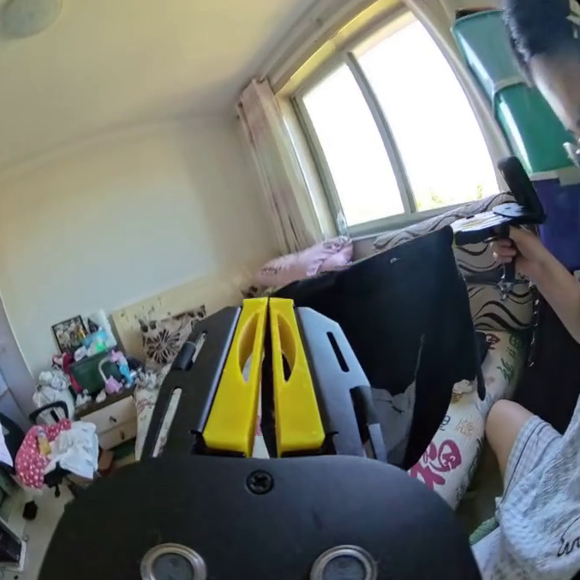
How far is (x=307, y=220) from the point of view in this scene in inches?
101.50

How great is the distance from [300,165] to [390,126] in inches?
43.00

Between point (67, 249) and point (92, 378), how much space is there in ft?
5.03

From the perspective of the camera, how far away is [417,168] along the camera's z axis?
1.76 meters

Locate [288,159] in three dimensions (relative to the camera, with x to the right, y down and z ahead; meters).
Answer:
(0.005, -1.435, 2.455)

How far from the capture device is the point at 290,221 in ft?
8.93

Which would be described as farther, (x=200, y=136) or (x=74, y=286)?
(x=200, y=136)

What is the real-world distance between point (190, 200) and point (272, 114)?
1459 mm

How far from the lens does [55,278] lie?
195.0cm

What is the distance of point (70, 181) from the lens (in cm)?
201.0

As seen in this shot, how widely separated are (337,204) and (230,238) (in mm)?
1395

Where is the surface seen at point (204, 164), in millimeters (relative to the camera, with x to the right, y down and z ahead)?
(-1110, -1679, 2843)

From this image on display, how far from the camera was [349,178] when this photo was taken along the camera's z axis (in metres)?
2.33

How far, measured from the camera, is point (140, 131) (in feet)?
7.98

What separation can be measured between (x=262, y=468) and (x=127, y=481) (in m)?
0.03

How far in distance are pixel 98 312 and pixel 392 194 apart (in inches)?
128.54

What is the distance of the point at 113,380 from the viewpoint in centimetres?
185.0

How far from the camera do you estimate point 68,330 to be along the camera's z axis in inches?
77.87

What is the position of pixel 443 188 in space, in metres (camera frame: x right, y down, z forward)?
(1.261, -0.814, 1.662)

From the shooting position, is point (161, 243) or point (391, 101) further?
point (161, 243)

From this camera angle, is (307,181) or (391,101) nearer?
(391,101)
